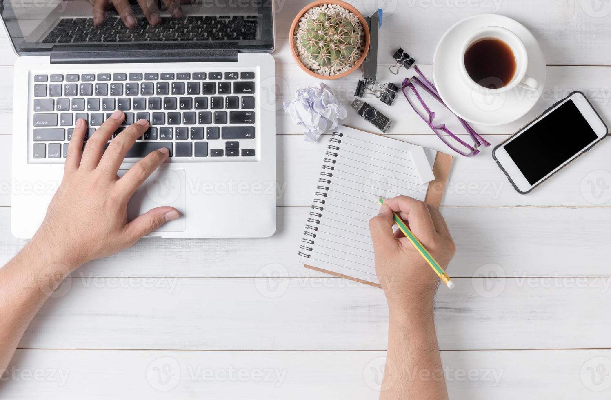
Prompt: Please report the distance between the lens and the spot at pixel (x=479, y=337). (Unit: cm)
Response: Roughly 68.4 cm.

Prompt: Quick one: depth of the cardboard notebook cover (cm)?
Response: Roughly 68.2 cm.

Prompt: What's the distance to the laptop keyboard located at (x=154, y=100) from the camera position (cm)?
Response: Roughly 65.6 cm.

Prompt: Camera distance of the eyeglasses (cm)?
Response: Roughly 67.8 cm.

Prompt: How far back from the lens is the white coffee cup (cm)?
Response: Roughly 63.1 cm.

